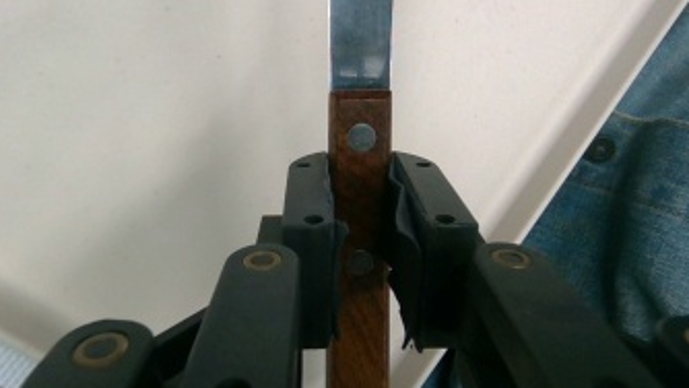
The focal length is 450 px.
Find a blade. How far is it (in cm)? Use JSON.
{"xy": [359, 19], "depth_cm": 9.7}
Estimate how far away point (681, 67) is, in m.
0.22
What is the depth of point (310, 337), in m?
0.09
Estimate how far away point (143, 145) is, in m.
0.13
